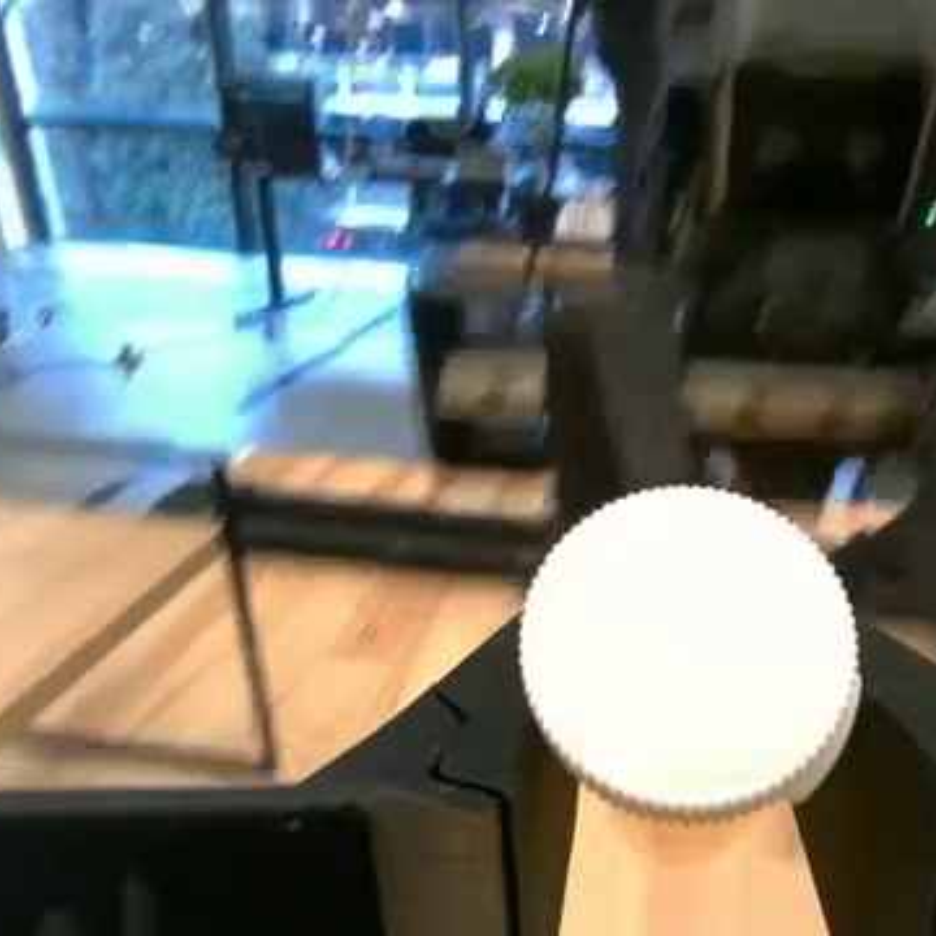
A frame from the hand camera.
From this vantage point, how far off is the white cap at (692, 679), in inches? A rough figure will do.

2 in

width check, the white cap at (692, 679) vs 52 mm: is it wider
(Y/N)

N

